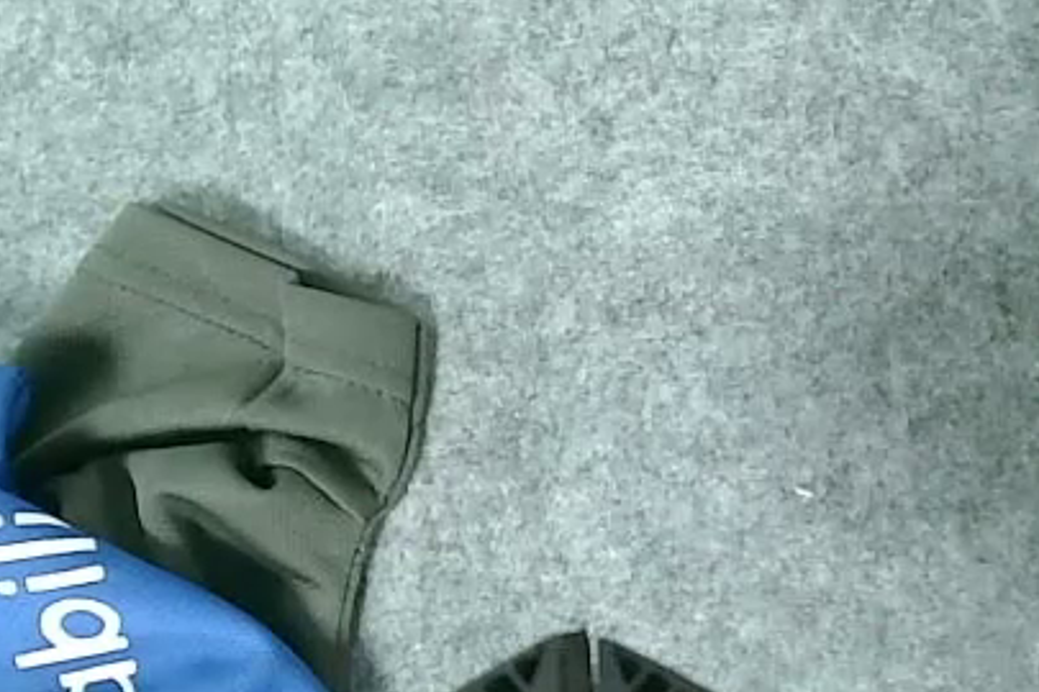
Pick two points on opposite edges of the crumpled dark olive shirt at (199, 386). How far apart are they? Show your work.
Real span ~ 8.3 cm
Endpoints: (60, 296), (389, 510)
Span in pixels = sqrt((389 - 60)**2 + (510 - 296)**2) = 392 px
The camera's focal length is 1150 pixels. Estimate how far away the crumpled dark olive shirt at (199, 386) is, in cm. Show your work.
Distance = focal length * real span / span in pixels = 1150 * 8.3 / 392 = 24.3 cm
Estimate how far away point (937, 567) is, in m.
0.215
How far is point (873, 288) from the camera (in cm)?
22.0
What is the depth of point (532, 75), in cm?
23.5
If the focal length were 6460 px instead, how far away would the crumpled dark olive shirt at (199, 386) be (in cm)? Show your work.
Distance = focal length * real span / span in pixels = 6460 * 8.3 / 392 = 136.8 cm
